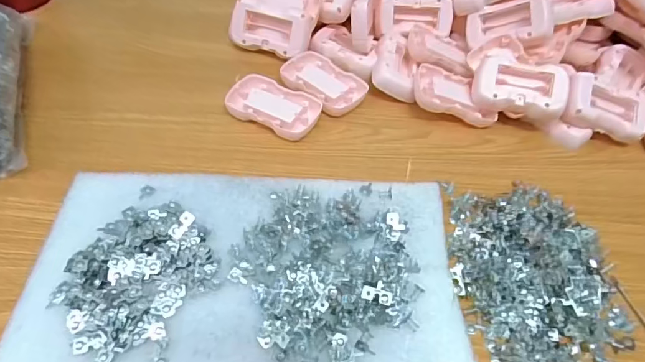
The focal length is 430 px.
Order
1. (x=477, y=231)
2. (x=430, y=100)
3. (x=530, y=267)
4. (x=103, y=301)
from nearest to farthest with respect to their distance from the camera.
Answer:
(x=103, y=301) < (x=530, y=267) < (x=477, y=231) < (x=430, y=100)

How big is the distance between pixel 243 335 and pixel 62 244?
150 millimetres

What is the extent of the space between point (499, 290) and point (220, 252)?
208 millimetres

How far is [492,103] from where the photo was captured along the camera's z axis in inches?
16.81

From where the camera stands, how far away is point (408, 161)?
1.344 feet

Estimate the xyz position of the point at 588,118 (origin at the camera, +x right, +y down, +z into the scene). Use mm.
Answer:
(258, -61, 419)

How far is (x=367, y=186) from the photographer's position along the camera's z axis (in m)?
0.373

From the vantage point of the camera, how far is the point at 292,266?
1.036 ft

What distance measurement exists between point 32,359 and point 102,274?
62mm

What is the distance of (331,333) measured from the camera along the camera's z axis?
0.945 ft

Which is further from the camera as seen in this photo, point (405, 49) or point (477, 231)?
point (405, 49)

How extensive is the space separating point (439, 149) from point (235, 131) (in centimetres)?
19.9

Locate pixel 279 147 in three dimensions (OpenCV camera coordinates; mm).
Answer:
(-40, -31, 404)

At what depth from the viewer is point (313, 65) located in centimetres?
46.6

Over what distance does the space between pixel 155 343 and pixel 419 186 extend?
0.239 metres

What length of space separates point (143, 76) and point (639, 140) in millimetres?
522

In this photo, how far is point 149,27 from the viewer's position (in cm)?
52.7

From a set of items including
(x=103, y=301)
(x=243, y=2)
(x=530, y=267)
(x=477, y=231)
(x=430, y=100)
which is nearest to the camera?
(x=103, y=301)

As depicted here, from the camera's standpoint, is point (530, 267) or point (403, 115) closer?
point (530, 267)

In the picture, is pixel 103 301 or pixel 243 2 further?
pixel 243 2

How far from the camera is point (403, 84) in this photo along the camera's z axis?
1.441ft

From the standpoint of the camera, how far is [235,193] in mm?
357

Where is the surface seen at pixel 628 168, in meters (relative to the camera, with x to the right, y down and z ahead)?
(0.303, -0.013, 0.428)
